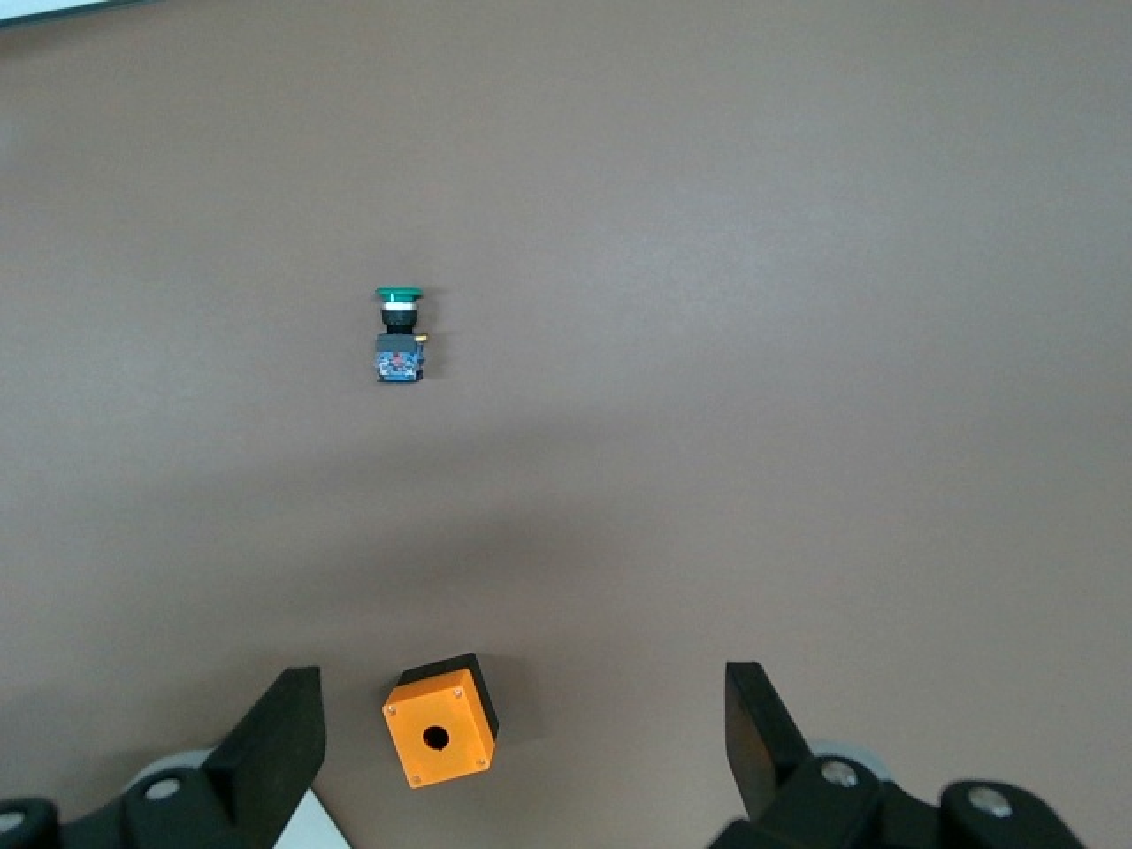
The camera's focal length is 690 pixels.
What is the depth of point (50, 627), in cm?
64.2
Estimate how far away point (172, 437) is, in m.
0.614
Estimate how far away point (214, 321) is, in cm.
59.8
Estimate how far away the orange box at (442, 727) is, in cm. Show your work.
True size ≈ 9.8 cm
Endpoints: (423, 667), (458, 777)
Apparent size = sqrt((458 - 423)^2 + (777 - 667)^2) = 115 px
Distance = focal length * true size / apparent size = 690 * 9.8 / 115 = 58.8 cm
